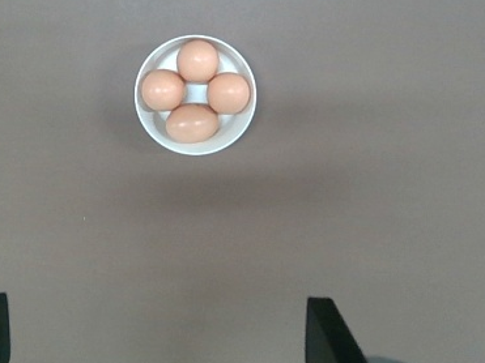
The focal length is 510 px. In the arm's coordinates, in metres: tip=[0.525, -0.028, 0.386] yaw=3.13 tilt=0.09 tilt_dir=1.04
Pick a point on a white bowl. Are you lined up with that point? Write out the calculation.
White bowl: at (164, 56)
Going straight down, the gripper lands at: (195, 117)
Offset right in the picture: about -0.032 m
Offset up in the picture: about 0.059 m
Picture right, in the arm's axes = (cos(yaw), sin(yaw)) = (cos(3.13), sin(3.13)) = (-1.000, 0.012)
Picture up, in the arm's axes = (-sin(yaw), cos(yaw)) = (-0.012, -1.000)
Move = offset right * picture right + offset up * picture up = -0.032 * (-1.000, 0.012) + 0.059 * (-0.012, -1.000) = (0.031, -0.059) m
Goal = tip + move = (0.525, -0.028) + (0.031, -0.059) = (0.556, -0.087) m
Length of the move = sqrt(0.031^2 + (-0.059)^2) = 0.067 m
Lined up (within 0.02 m)? 0.067 >= 0.02, so no
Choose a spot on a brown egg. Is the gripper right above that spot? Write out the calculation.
Brown egg: at (194, 122)
Going straight down, the gripper lands at: (195, 117)
Offset right in the picture: about -0.001 m
Offset up in the picture: about -0.005 m
Picture right, in the arm's axes = (cos(yaw), sin(yaw)) = (cos(3.13), sin(3.13)) = (-1.000, 0.012)
Picture up, in the arm's axes = (-sin(yaw), cos(yaw)) = (-0.012, -1.000)
Move = offset right * picture right + offset up * picture up = -0.001 * (-1.000, 0.012) + (-0.005) * (-0.012, -1.000) = (0.001, 0.005) m
Goal = tip + move = (0.525, -0.028) + (0.001, 0.005) = (0.526, -0.023) m
Length of the move = sqrt(0.001^2 + 0.005^2) = 0.005 m
Lined up (within 0.02 m)? 0.005 < 0.02, so yes
